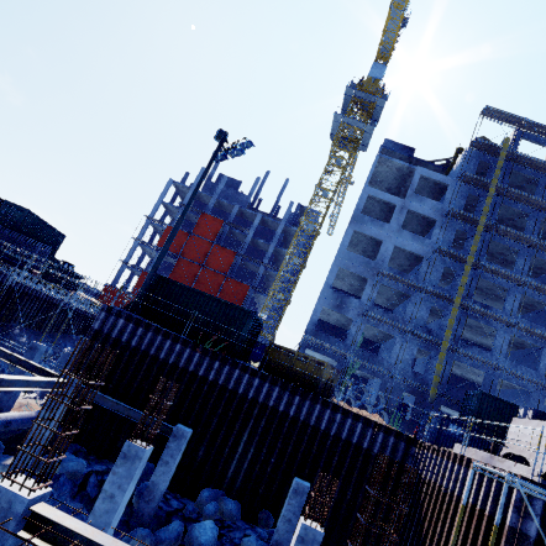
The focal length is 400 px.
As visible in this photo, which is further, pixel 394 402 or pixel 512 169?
pixel 512 169

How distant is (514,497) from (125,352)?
52.0 ft

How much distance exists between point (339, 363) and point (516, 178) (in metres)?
26.8

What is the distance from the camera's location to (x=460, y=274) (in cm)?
3554

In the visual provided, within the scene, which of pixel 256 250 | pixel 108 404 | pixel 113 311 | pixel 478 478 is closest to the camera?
pixel 478 478

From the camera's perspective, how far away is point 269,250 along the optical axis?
6219 cm

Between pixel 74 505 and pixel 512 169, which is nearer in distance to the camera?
pixel 74 505

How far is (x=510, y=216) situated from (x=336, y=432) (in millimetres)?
33222

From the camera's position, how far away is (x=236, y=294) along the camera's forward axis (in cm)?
5818

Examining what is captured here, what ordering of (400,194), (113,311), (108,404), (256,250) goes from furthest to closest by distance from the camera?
(256,250) → (400,194) → (113,311) → (108,404)

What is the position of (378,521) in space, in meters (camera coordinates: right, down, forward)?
(1.49, 3.50, 5.41)

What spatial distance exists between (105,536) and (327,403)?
516 inches

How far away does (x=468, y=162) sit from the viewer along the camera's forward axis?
3887 cm

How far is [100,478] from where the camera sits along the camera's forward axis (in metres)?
15.7

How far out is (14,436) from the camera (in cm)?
1759

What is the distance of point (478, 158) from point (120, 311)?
36.5m

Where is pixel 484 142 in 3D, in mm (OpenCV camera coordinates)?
(20363, -12453, 37765)

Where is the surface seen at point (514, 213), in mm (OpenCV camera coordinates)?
(23968, -5893, 38729)

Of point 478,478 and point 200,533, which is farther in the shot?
point 200,533

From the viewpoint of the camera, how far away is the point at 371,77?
55.9m

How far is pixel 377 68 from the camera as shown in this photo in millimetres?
56248

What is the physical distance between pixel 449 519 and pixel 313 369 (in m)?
7.92

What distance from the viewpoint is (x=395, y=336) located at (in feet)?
112
